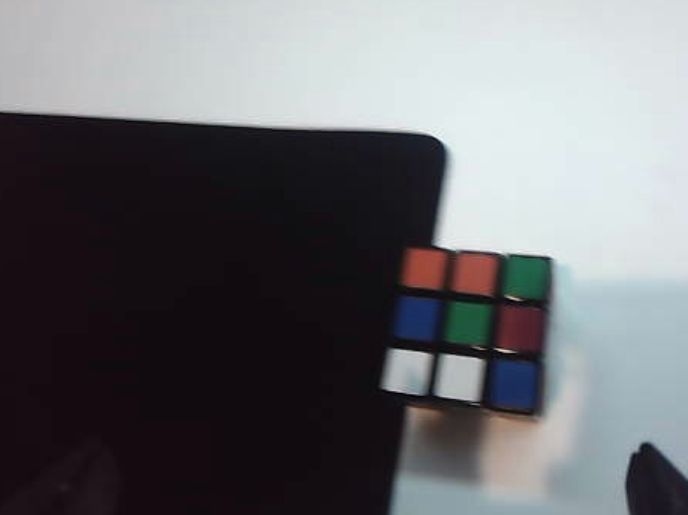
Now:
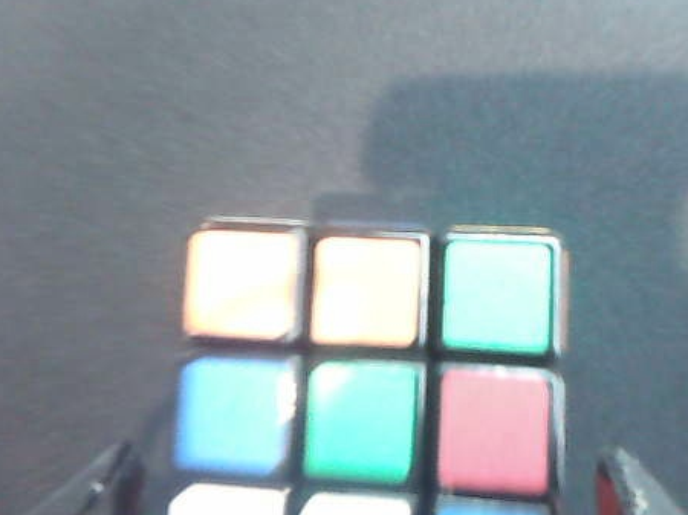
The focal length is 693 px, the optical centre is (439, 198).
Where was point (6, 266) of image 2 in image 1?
out of view
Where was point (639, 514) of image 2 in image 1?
on the gripper
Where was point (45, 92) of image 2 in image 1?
out of view
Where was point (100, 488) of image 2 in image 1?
on the gripper
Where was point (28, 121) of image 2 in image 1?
out of view
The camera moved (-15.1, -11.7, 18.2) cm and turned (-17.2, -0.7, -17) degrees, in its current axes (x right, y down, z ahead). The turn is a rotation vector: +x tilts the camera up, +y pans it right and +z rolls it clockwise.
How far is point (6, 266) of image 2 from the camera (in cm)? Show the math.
Same point in image 1: out of view, so can't triangulate
Estimated depth ~ 17.0 cm
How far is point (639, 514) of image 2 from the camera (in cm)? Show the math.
Same point in image 1: it moves with the camera, so can't triangulate
Estimated depth ~ 8.6 cm
